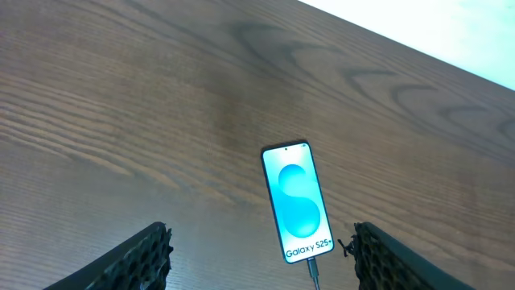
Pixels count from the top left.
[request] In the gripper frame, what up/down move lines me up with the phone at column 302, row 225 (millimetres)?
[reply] You'd move 185 millimetres down.
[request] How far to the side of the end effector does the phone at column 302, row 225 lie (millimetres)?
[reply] Close to 59 millimetres to the right.
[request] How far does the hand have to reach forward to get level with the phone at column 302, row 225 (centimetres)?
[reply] Still 20.3 centimetres.
